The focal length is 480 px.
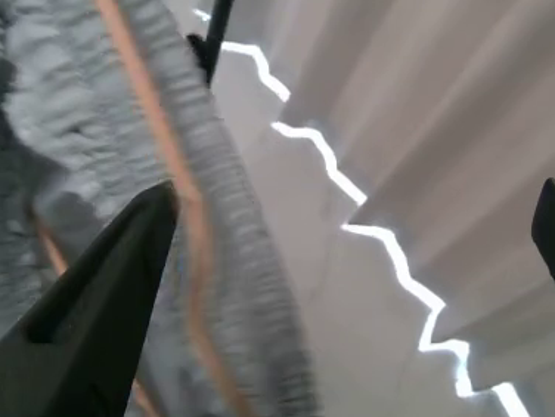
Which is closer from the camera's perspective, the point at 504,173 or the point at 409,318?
the point at 504,173

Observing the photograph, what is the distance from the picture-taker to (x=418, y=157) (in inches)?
47.90

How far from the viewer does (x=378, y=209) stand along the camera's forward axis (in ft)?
4.597

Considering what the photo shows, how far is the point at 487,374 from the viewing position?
4.080ft

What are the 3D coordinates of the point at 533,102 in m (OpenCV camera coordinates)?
(0.546, -0.226, 0.968)

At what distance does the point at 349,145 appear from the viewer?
58.64 inches

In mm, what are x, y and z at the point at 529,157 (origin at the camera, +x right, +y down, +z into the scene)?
(557, -113, 1008)

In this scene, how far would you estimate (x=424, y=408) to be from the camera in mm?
1230

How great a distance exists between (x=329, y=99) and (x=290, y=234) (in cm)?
44.4

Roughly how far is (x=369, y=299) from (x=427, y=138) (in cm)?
48.6

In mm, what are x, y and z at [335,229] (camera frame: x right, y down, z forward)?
(179, 64, 1442)

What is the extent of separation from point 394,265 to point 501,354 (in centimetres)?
38.7

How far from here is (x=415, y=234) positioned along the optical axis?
54.78 inches

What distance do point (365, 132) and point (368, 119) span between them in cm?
4.5

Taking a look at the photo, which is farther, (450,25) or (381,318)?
(381,318)

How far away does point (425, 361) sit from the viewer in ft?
4.266

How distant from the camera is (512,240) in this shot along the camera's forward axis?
3.666 feet

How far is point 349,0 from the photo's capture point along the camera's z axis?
3.982 ft

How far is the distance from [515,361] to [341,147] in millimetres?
796

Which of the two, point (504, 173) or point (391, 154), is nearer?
point (504, 173)

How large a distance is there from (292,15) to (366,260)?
2.628ft
